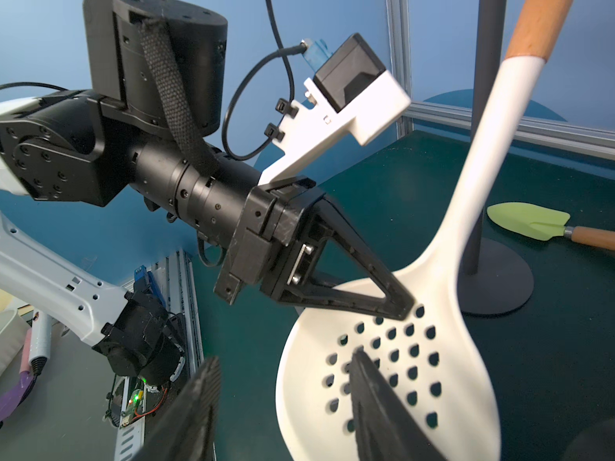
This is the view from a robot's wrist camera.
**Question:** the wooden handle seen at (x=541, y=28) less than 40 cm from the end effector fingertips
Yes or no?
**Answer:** Yes

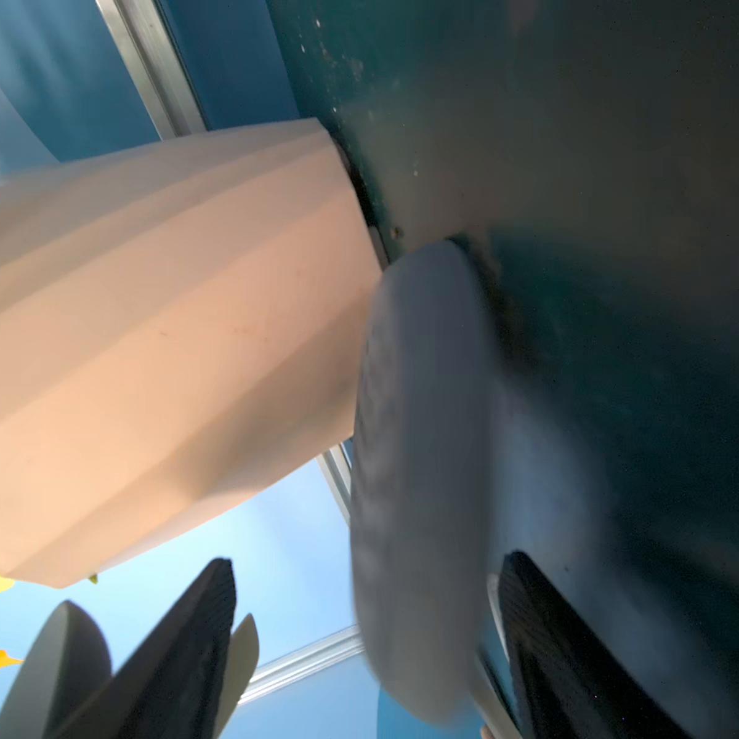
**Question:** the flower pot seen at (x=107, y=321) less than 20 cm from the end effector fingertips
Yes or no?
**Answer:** Yes

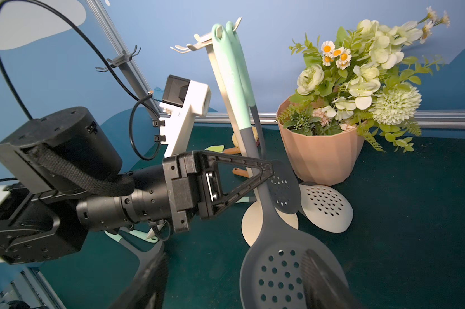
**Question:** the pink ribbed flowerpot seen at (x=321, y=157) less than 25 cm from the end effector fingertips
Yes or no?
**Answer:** No

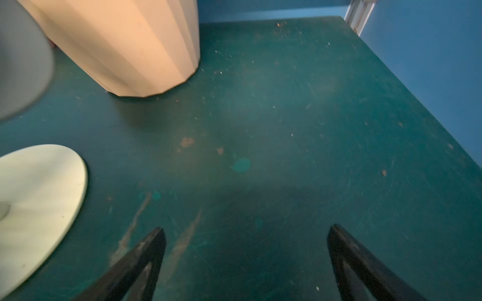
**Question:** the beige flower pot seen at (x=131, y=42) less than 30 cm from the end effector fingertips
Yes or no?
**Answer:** Yes

